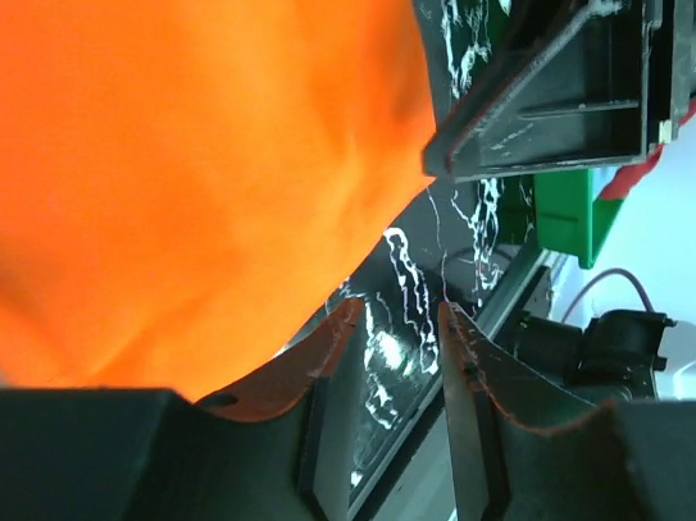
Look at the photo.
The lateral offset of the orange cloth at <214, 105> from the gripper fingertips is 6.5 centimeters left.
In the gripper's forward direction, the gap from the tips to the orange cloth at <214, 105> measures 6.5 centimeters.
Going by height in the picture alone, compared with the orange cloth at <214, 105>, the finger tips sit lower.
